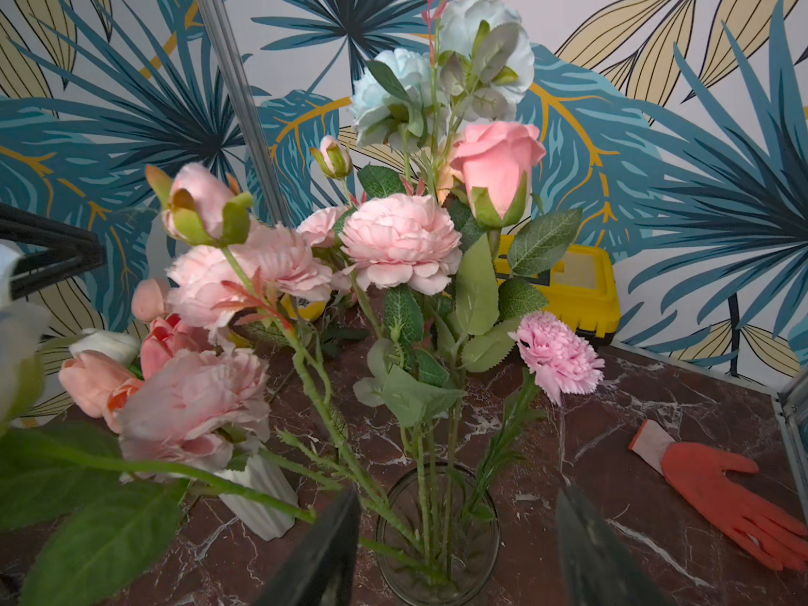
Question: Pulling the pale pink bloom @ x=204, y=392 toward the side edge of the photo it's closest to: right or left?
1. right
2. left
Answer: 2.

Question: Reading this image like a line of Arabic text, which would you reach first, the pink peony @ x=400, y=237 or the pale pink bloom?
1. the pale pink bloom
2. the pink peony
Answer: 2.

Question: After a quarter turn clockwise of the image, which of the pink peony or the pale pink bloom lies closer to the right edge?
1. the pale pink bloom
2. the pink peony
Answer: 2.

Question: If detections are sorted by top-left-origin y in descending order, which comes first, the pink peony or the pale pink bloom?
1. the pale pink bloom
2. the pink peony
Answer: 1.

